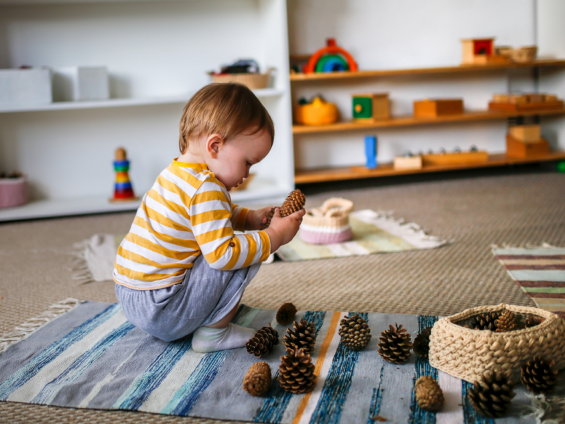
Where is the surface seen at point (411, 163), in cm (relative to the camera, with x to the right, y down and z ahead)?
(56, -21, 258)

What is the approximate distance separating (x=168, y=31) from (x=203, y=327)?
6.04ft

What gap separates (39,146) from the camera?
2.50m

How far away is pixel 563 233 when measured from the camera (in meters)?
1.72

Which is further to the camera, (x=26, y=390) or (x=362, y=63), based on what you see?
(x=362, y=63)

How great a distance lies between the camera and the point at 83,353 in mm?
1013

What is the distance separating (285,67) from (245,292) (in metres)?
1.23

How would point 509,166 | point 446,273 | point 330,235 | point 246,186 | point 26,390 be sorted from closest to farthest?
point 26,390 → point 446,273 → point 330,235 → point 246,186 → point 509,166

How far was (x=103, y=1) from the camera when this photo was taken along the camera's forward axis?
7.75 feet

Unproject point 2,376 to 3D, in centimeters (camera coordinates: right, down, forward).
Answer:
(-45, 27, 94)

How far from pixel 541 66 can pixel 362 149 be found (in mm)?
965

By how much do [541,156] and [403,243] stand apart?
4.43 feet

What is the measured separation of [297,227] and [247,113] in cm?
22

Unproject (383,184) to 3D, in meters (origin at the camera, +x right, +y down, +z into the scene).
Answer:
(0.46, -0.12, 2.67)

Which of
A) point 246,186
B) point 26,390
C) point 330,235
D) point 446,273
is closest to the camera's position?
point 26,390

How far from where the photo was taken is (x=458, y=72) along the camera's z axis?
2860 mm

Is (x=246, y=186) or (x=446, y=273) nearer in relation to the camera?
(x=446, y=273)

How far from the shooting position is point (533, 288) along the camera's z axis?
4.15ft

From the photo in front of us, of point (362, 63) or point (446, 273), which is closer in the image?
point (446, 273)

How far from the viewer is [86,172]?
2567mm

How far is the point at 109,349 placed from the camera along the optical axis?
40.5 inches

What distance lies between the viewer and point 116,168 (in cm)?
234

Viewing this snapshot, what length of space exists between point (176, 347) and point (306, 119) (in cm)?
164
